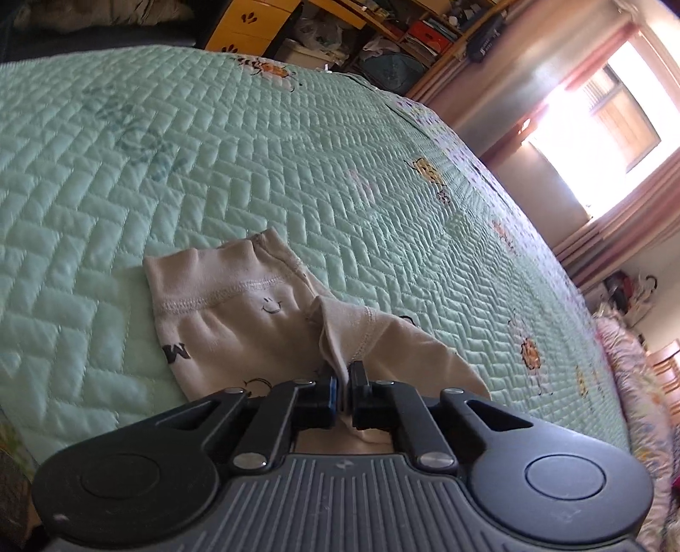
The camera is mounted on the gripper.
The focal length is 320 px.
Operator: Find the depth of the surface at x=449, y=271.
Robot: 0.365 m
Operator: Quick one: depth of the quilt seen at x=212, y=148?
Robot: 0.211 m
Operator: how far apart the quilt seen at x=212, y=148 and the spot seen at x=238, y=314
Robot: 0.145 m
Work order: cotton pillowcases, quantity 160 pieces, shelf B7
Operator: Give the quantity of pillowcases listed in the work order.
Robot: 160 pieces
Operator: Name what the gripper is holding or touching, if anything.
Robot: A beige piece of fabric with printed faces
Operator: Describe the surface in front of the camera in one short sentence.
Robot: It is a bed covered with a light green quilted spread.
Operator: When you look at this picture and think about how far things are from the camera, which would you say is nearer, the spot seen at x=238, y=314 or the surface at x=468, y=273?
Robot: The spot seen at x=238, y=314
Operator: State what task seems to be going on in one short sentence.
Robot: The gripper seems to be handling or folding a piece of clothing.
